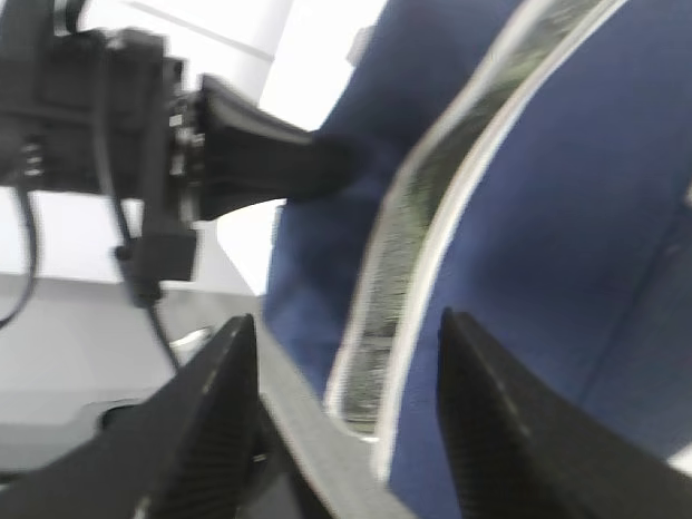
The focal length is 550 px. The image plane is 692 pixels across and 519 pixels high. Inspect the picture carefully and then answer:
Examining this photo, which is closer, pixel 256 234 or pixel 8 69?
pixel 8 69

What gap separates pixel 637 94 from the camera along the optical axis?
0.552 ft

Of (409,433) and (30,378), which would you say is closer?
(409,433)

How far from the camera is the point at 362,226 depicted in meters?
0.27

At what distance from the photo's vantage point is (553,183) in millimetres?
181

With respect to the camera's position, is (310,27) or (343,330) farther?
(310,27)

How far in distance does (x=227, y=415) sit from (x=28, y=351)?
1140mm

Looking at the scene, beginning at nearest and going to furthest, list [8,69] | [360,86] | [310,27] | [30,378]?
[8,69] < [360,86] < [310,27] < [30,378]

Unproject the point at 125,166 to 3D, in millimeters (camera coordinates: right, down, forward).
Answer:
(-82, -35, 204)

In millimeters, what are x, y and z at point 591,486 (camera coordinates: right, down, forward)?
(27, 25, 62)

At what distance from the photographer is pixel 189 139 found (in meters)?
0.22

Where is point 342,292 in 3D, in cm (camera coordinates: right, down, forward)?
(-0.2, 1.7, 27.6)

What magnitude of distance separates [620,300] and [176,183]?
0.512ft

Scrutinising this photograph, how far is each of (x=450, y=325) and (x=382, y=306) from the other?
0.14m

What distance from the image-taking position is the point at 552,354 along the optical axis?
0.594 ft

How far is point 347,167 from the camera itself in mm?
263

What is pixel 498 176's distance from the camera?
0.19 m

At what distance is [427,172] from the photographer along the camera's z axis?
9.73 inches

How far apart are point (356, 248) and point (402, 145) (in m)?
0.06

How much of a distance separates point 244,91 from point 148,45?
662 mm

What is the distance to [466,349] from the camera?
99 millimetres

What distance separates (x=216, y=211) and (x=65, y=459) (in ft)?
0.60

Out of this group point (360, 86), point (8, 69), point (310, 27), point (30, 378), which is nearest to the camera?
point (8, 69)
